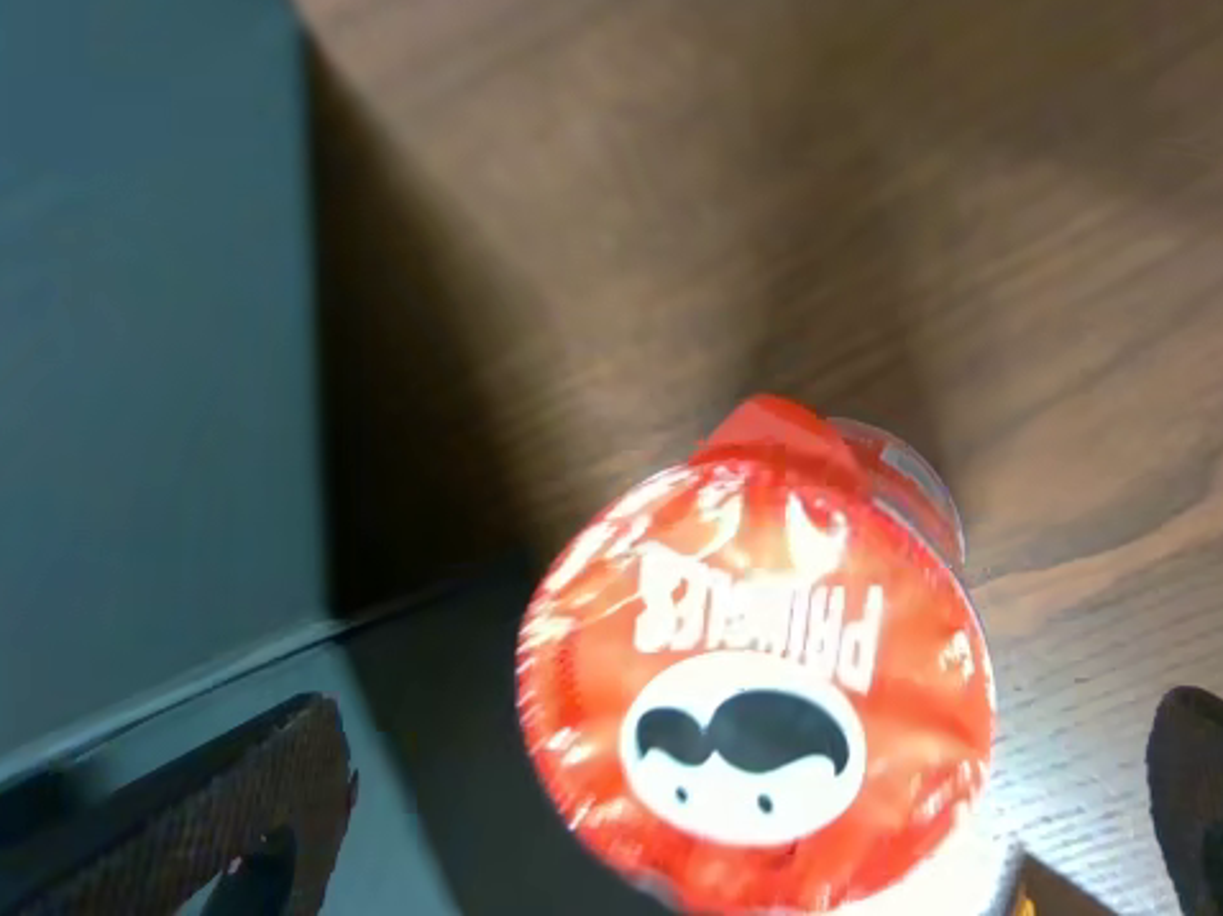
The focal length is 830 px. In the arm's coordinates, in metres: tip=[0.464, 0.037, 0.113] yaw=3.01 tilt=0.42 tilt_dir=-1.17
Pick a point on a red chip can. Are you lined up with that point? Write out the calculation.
Red chip can: at (758, 671)
Spot straight below the gripper: (781, 670)
Gap right in the picture ≈ -0.003 m
Gap up in the picture ≈ 0.000 m
Picture right, in the arm's axes = (cos(yaw), sin(yaw)) = (cos(3.01), sin(3.01)) = (-0.991, 0.131)
Picture up, in the arm's axes = (-sin(yaw), cos(yaw)) = (-0.131, -0.991)
Move = gap right × picture right + gap up × picture up = -0.003 × (-0.991, 0.131) + 0.000 × (-0.131, -0.991) = (0.003, 0.000) m
Goal = tip + move = (0.464, 0.037) + (0.003, 0.000) = (0.467, 0.037) m
Distance to move = √(0.003² + 0.000²) = 0.003 m
Lined up (within 0.02 m)? 0.003 < 0.02, so yes
